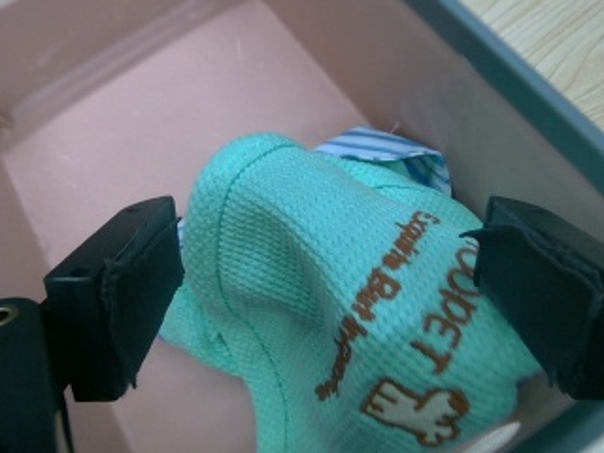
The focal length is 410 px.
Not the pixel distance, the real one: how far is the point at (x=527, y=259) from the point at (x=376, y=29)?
about 11.2 centimetres
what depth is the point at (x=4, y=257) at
about 18.2 centimetres
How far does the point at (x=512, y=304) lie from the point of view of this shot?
about 8.7 centimetres
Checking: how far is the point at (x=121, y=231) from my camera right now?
about 8.4 centimetres
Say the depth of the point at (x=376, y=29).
about 15.7 centimetres
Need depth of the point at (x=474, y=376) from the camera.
about 8.6 centimetres
